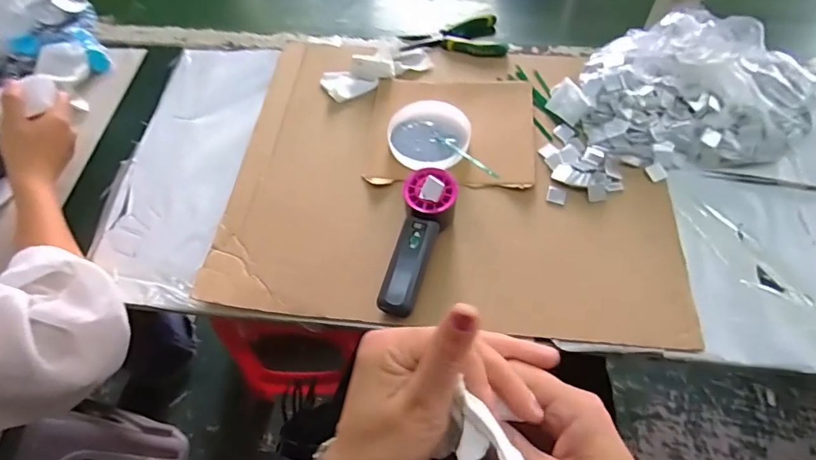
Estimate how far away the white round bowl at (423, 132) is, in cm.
58.1
